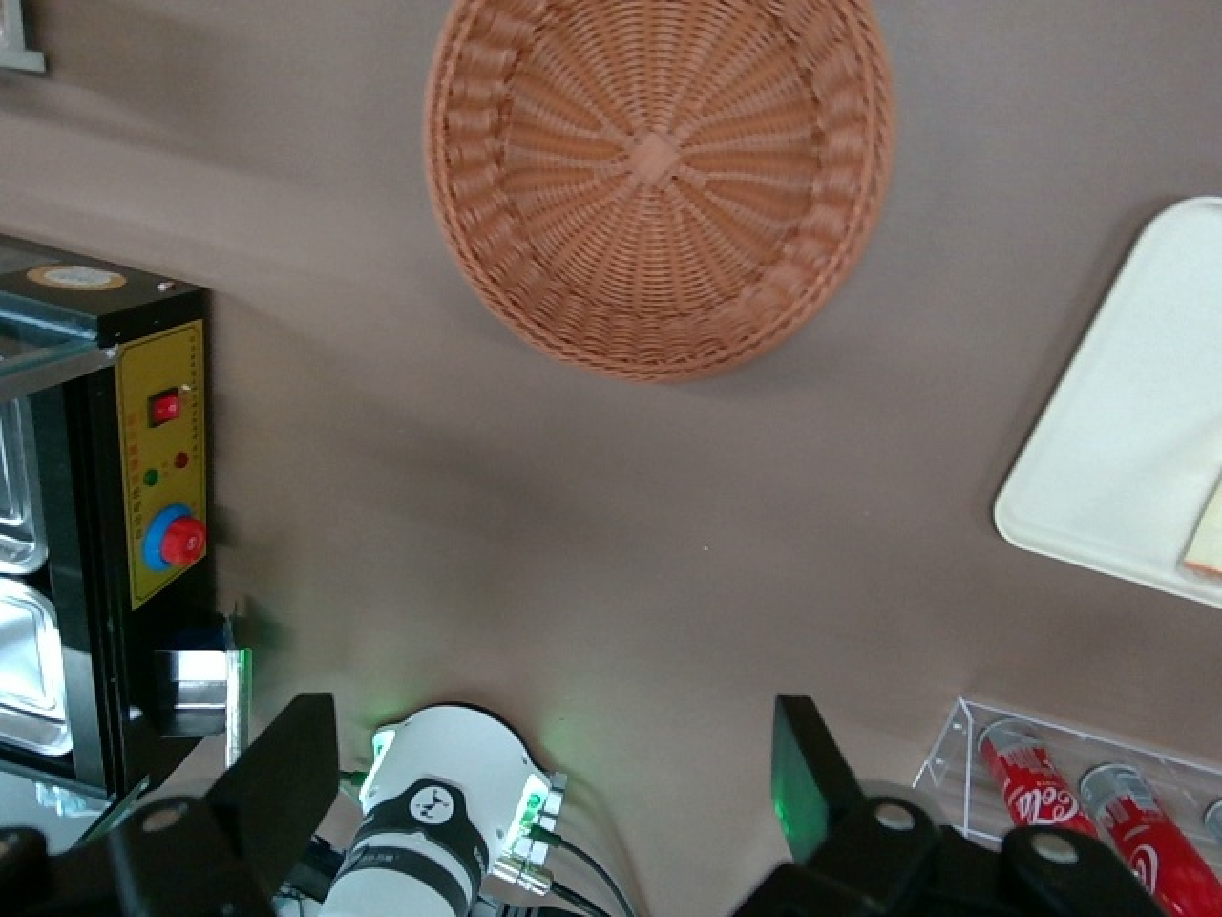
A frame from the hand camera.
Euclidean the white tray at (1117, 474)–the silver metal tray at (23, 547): 86 cm
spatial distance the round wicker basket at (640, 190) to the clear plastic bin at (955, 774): 58 cm
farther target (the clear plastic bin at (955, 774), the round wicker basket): The clear plastic bin
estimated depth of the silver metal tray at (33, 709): 67 cm
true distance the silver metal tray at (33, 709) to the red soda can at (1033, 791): 87 cm
